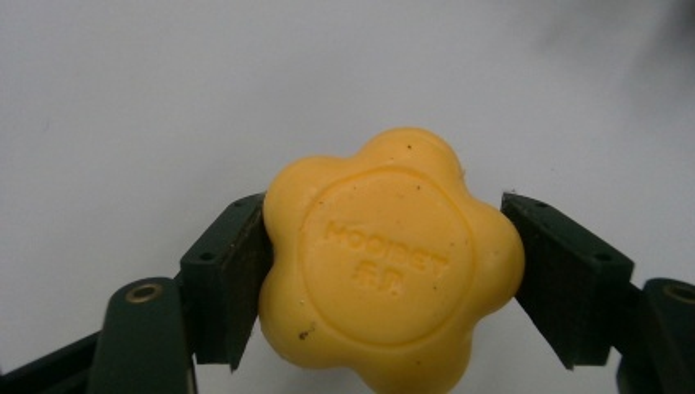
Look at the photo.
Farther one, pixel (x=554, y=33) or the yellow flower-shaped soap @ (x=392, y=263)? Pixel (x=554, y=33).
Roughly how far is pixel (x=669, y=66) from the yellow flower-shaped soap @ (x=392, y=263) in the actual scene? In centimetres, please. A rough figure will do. 22 centimeters.
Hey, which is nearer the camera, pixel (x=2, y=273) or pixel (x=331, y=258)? Pixel (x=331, y=258).
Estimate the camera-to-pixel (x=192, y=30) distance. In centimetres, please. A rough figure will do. 21 centimeters.
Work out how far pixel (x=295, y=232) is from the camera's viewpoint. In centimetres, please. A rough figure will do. 7 centimeters.
